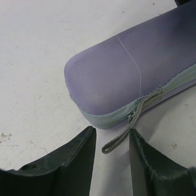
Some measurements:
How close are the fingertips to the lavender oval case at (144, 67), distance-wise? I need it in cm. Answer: 5.5 centimeters
